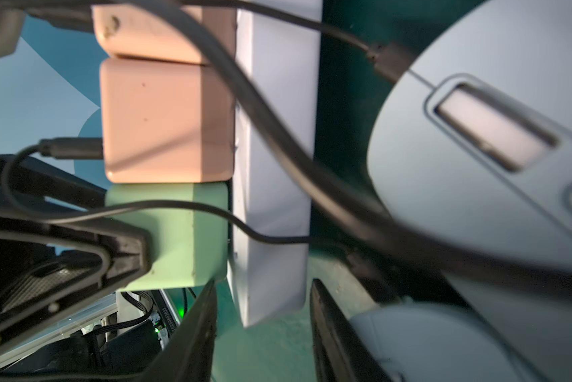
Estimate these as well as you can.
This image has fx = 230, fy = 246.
<question>Suppose the green adapter located at (188, 245) slid a tiny bit right within the picture. Would its on-screen distance from the white power strip located at (293, 94) grow?</question>
<answer>No</answer>
<question>Which direction, left or right, would you tug the green adapter located at (188, 245) to get it nearer the middle of the image?</question>
<answer>Right</answer>
